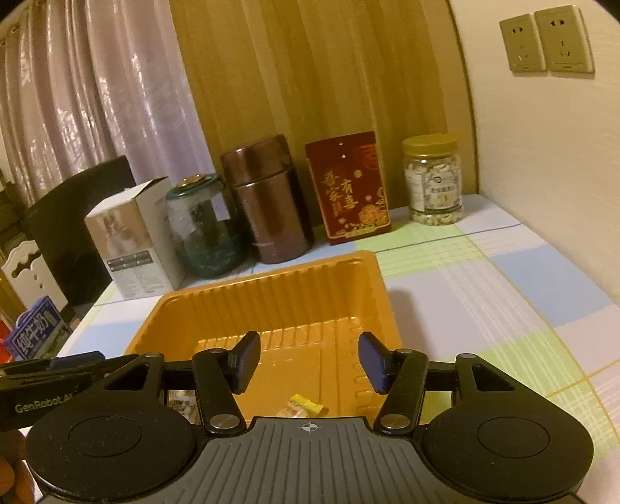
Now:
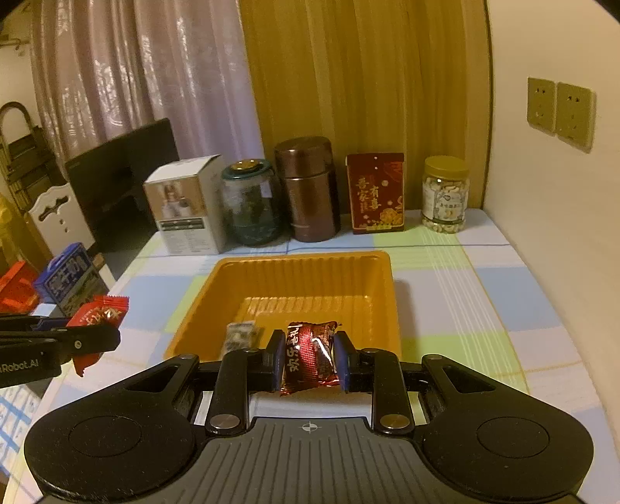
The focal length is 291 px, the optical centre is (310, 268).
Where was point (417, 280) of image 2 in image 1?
[420, 286]
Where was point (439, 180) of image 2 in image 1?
[423, 161]
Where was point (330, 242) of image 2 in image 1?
[302, 258]
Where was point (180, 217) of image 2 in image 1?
[126, 252]
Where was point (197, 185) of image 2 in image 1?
[137, 211]
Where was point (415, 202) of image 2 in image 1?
[400, 198]
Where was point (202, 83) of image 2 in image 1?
[162, 119]
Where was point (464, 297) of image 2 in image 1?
[486, 295]
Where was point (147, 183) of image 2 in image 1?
[88, 217]
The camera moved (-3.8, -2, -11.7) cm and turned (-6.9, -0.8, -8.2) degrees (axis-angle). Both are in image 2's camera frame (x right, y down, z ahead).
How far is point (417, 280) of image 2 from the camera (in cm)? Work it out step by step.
In image 1: (420, 286)
Lens distortion: small
With the camera's turn undone = (420, 286) rotated by (6.9, 0.8, 8.2) degrees = (423, 267)
Parallax in y = 267 − 280 = -13 px
Pixels from centre = 267 − 268 = -1 px
Depth = (focal length × move down − pixels from centre × move ahead) / parallax = (291 × (-2) − (-1) × (-11.7)) / (-13) = (-582 − 11.7) / (-13) = -593.7 / (-13) = 45.7 cm
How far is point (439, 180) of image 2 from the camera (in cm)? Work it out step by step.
In image 1: (423, 161)
Lens distortion: too large to triangulate
Depth by eye ≈ 49.6 cm
